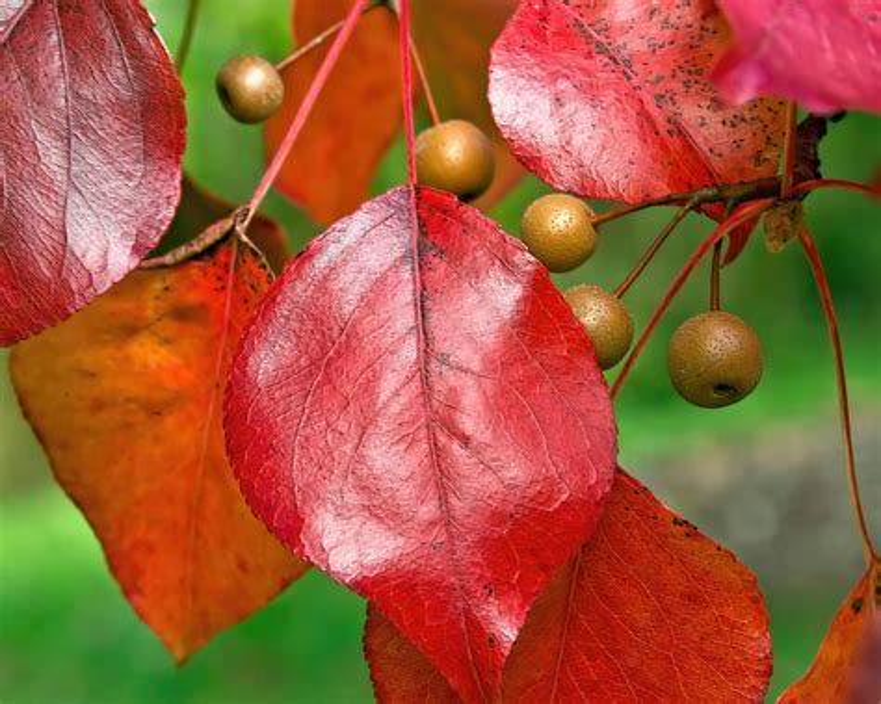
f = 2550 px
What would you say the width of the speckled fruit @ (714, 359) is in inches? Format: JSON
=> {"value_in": 0.5}
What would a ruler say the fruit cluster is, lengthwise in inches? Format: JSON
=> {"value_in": 3.2}
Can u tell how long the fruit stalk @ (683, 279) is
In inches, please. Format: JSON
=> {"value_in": 1.2}
